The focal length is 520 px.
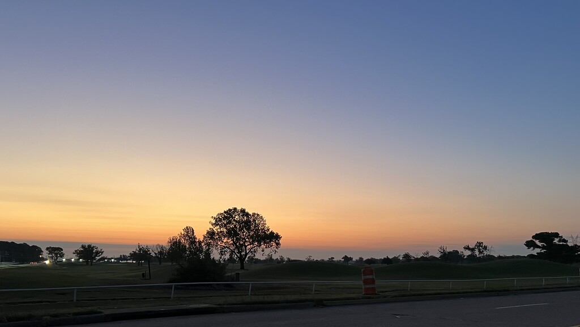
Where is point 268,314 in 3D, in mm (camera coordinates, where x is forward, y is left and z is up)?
(17406, 724, -5014)

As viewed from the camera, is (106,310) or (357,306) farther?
(357,306)

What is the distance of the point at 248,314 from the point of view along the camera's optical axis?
1748 centimetres

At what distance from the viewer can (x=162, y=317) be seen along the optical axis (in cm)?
1633

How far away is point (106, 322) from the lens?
15.2 meters

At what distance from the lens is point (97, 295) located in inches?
1275

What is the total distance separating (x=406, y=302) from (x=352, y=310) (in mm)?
4786

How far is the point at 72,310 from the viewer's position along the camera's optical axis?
16.3m

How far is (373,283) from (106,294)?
58.0ft

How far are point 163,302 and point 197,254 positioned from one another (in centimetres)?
2835

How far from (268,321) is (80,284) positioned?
35406 millimetres

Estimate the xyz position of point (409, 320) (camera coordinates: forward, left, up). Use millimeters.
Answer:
(15781, -3591, -4716)

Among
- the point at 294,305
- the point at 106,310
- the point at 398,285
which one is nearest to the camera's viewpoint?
the point at 106,310

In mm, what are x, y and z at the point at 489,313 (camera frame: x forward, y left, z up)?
(18047, -6876, -5160)

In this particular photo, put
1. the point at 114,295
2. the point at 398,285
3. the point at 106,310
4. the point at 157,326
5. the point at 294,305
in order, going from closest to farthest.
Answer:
the point at 157,326, the point at 106,310, the point at 294,305, the point at 114,295, the point at 398,285

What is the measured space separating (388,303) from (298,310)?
5.25 meters

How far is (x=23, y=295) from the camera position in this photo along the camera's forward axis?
106 ft

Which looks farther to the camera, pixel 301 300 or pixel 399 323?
pixel 301 300

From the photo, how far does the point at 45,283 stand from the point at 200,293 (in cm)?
1561

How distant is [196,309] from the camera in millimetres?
17422

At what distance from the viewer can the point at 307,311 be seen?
18359 mm

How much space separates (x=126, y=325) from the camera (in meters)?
14.3

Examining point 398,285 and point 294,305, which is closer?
point 294,305
